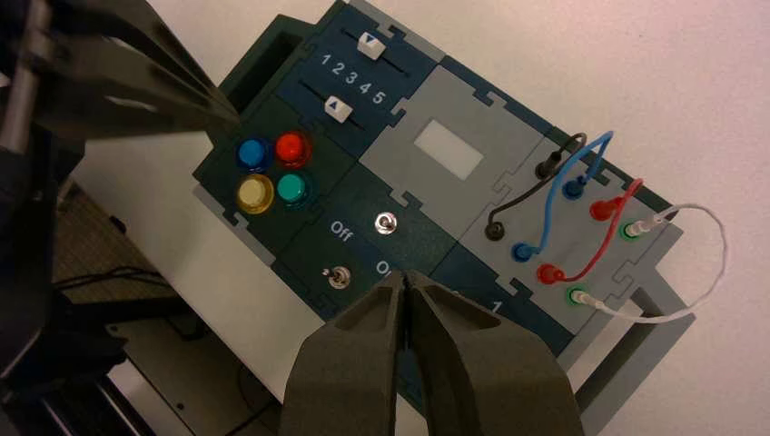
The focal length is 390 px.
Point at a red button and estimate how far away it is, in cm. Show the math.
Location: (292, 144)
Edges: (293, 132), (293, 167)
Span in pixels = 167 - 132 = 35 px
Actual span ≈ 2.8 cm
Depth = focal length * actual span / span in pixels = 390 * 2.8 / 35 = 31.2 cm
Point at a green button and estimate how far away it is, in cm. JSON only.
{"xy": [292, 182], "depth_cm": 30.2}
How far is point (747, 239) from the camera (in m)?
0.32
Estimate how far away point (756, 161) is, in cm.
32.4
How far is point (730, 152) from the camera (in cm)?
32.9
